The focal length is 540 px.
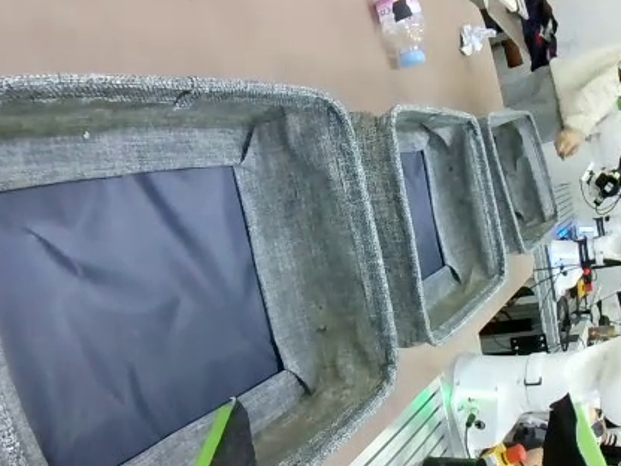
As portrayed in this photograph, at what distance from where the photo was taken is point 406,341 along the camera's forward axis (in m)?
0.467

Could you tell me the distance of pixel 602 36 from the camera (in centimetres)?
302.3

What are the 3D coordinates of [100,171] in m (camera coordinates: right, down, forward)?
(-0.124, -0.038, 0.303)

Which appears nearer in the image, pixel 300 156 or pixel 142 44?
pixel 142 44

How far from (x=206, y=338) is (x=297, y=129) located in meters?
0.162

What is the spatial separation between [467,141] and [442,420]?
54.3cm

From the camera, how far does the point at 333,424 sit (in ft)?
1.106

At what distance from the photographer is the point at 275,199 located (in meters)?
0.418

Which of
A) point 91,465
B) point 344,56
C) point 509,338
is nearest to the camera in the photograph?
point 91,465

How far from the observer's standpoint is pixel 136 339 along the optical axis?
1.015ft

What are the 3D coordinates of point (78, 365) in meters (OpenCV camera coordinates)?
(-0.129, 0.070, 0.273)

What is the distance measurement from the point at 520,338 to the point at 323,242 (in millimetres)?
1901

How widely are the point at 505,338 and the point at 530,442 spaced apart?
1.063 meters

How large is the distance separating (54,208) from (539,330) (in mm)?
2088

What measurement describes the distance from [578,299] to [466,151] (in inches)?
70.81

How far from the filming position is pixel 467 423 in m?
0.957

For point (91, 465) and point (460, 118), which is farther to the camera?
point (460, 118)

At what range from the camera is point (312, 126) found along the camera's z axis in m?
0.387

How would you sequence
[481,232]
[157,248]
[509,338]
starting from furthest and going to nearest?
1. [509,338]
2. [481,232]
3. [157,248]

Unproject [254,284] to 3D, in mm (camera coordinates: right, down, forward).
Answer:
(-42, 38, 399)

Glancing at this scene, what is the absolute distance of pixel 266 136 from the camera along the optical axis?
40.9 centimetres

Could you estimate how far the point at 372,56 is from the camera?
62.4 cm

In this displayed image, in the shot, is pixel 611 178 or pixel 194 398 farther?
pixel 611 178
